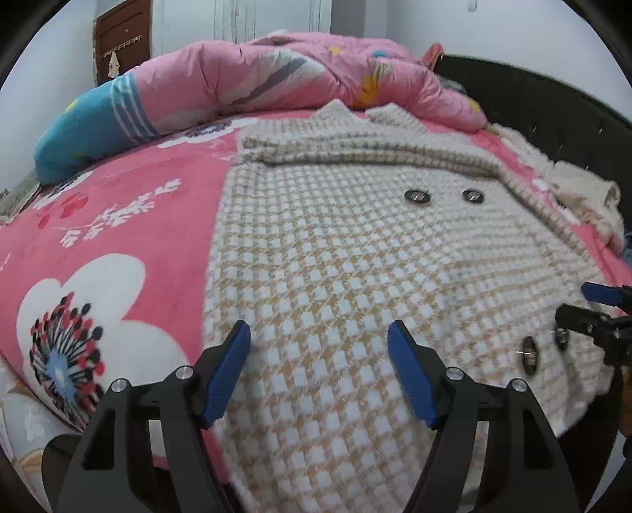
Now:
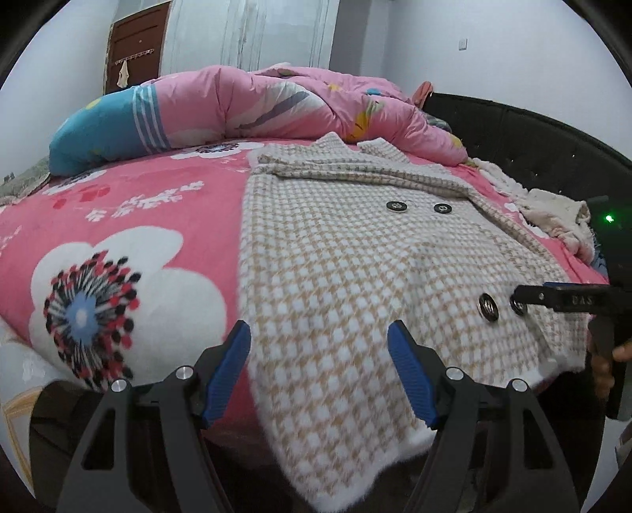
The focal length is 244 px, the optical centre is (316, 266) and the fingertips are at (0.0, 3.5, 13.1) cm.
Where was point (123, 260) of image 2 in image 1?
[87, 308]
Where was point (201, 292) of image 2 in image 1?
[159, 353]
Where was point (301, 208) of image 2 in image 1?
[292, 210]
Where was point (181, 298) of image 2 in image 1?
[141, 361]
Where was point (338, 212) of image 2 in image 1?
[342, 211]
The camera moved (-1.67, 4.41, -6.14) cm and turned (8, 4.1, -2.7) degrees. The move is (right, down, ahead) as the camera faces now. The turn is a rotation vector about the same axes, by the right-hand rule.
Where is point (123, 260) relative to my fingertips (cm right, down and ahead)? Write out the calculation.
Same point in image 1: (87, 308)
Lens distortion: too large to triangulate
Estimated depth ≈ 16.7 cm
Right of the camera ≈ -17.1 cm
Down from the camera ≈ -0.5 cm
Offset = (right, down, depth) − fingertips = (-17.1, -0.5, 16.7) − (0.0, 3.5, 13.1) = (-17.1, -4.0, 3.6) cm
Between the fingers? no
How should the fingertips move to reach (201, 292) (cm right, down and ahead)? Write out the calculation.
Same point in image 1: (159, 353)
Lens distortion: too large to triangulate
Estimated depth ≈ 16.3 cm
Right of the camera ≈ -8.4 cm
Down from the camera ≈ 1.9 cm
Offset = (right, down, depth) − fingertips = (-8.4, 1.9, 16.3) − (0.0, 3.5, 13.1) = (-8.4, -1.6, 3.2) cm
Between the fingers? no
